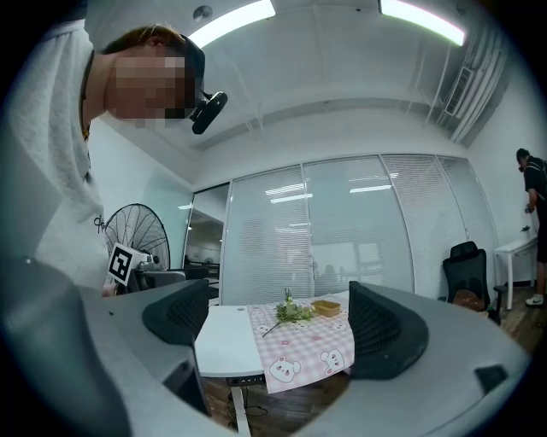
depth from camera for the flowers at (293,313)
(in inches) That's 22.0 in.
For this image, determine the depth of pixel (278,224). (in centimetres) I'd say 150.1 cm.
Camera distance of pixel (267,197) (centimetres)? I'd estimate 165.0 cm.
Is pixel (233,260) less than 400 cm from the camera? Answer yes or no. yes
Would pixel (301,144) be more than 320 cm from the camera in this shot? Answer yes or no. no
